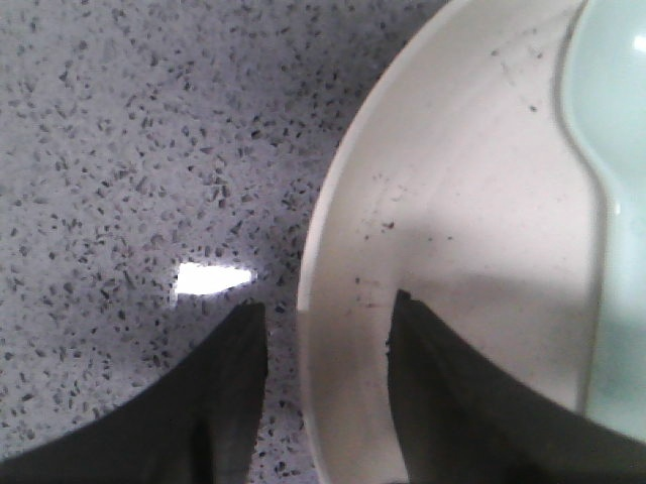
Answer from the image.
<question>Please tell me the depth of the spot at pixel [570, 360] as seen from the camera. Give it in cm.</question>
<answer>That's 13.7 cm.</answer>
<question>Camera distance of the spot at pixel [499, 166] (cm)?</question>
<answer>13.6 cm from the camera.</answer>
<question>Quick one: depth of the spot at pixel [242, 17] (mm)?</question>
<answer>Roughly 140 mm.</answer>
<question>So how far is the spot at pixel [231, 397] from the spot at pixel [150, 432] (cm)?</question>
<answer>~2.3 cm</answer>
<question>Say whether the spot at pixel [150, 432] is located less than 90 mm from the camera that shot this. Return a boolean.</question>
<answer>true</answer>
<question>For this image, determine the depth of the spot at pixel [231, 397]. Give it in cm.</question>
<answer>8.8 cm or so.</answer>
